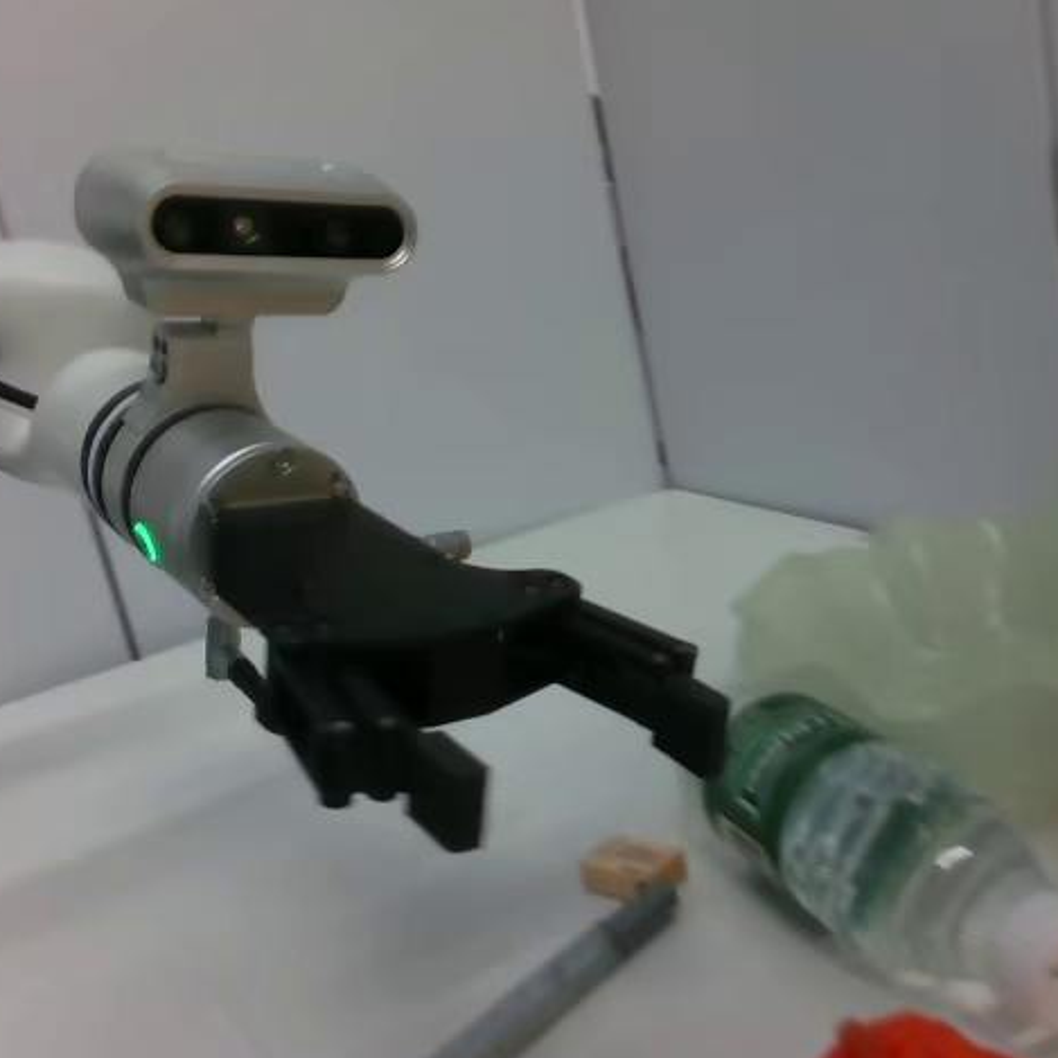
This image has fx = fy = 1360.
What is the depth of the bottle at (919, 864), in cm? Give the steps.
Real size ~ 5.9 cm
Edge pixels: (859, 959), (967, 789)
Apparent size = sqrt((967 - 859)**2 + (959 - 789)**2) = 201 px
Distance = focal length * real size / apparent size = 1360 * 5.9 / 201 = 39.9 cm
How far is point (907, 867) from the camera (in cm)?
37.9
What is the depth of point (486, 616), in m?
0.333
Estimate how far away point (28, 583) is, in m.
0.874
